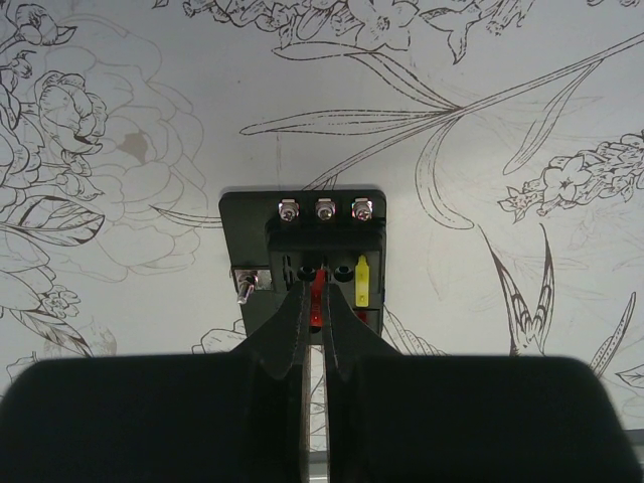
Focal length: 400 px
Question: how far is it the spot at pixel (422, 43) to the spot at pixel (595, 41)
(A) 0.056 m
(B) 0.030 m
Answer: (A) 0.056 m

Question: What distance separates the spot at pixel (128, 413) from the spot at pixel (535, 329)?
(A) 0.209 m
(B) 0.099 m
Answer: (A) 0.209 m

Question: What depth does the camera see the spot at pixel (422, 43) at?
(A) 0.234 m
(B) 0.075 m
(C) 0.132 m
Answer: (C) 0.132 m

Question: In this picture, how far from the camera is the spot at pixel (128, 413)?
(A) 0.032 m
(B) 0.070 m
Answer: (A) 0.032 m

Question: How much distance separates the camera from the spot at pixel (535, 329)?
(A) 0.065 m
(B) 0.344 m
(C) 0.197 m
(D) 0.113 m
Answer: (C) 0.197 m

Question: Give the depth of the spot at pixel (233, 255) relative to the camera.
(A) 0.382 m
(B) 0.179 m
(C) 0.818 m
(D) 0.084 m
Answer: (B) 0.179 m

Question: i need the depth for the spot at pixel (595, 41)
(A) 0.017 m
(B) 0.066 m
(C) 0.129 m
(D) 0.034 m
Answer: (C) 0.129 m

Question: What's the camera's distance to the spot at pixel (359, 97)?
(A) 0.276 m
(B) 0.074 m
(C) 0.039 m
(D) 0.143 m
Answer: (D) 0.143 m

